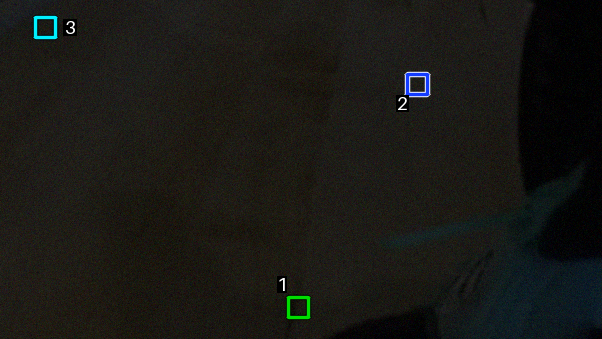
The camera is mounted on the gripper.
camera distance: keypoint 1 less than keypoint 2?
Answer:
Yes
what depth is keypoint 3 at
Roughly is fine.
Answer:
463 millimetres
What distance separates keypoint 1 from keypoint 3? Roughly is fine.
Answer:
250 millimetres
